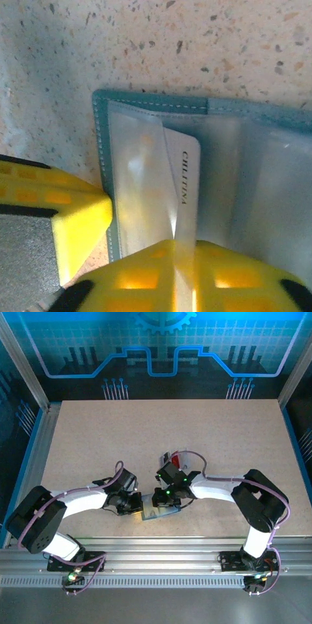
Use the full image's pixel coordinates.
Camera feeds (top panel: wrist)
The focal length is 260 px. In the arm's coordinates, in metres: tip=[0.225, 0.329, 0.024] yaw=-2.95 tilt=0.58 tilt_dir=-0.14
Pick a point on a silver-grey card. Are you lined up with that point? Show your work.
Silver-grey card: pixel (189, 195)
Spot straight below the gripper: (198, 239)
Offset right in the picture ≈ 0.002 m
Offset up in the picture ≈ 0.024 m
Picture right, in the arm's axes = (cos(yaw), sin(yaw)) = (cos(-2.95), sin(-2.95)) = (-0.982, -0.190)
Picture up, in the arm's axes = (-sin(yaw), cos(yaw)) = (0.190, -0.982)
Move = offset right * picture right + offset up * picture up = 0.002 * (-0.982, -0.190) + 0.024 * (0.190, -0.982) = (0.003, -0.024) m
Target = tip + move = (0.225, 0.329) + (0.003, -0.024) = (0.228, 0.305) m
Distance to move = sqrt(0.003^2 + (-0.024)^2) = 0.024 m
Lined up (within 0.02 m)? 0.024 >= 0.02, so no
